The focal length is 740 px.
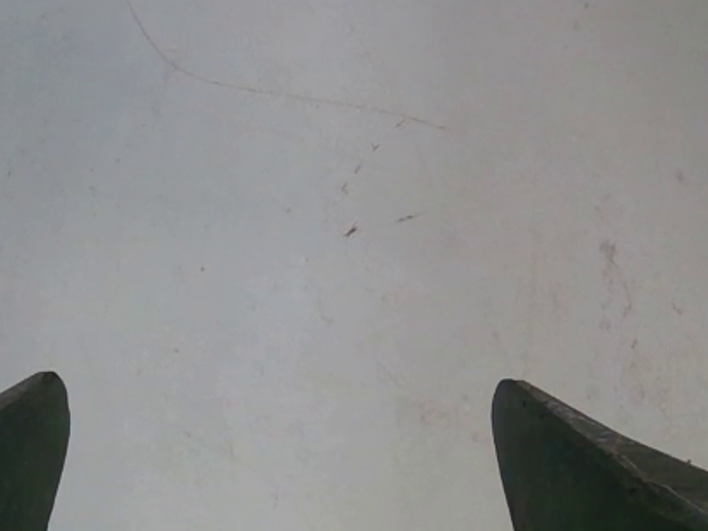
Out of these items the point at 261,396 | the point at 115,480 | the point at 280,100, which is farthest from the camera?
the point at 280,100

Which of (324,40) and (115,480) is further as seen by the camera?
(324,40)

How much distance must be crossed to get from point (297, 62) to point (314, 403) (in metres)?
0.160

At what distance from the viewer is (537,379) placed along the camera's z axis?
0.384 meters

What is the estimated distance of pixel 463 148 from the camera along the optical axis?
384 mm

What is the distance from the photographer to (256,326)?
32.6 cm

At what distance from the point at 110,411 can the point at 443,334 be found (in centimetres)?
16.2

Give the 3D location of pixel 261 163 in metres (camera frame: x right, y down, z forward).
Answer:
(-0.043, -0.046, 0.337)

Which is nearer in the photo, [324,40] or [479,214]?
[324,40]

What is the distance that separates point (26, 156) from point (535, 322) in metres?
0.257

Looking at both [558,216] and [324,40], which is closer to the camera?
[324,40]

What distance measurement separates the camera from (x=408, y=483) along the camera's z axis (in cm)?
34.7

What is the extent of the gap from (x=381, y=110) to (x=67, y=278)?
170 mm

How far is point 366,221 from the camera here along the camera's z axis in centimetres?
35.6

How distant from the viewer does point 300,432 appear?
328 mm

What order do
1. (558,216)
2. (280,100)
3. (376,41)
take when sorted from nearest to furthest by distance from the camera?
(280,100)
(376,41)
(558,216)

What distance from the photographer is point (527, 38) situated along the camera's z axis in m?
0.409

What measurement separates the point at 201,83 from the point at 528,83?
0.583 ft

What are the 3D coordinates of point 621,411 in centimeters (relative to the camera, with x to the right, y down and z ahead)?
(14.2, 7.9, 40.3)

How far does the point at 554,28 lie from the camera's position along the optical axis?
0.418 m

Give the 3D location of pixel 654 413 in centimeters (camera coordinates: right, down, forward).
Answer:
(16.2, 8.1, 41.3)

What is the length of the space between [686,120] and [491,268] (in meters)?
0.164

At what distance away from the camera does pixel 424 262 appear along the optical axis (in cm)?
36.6
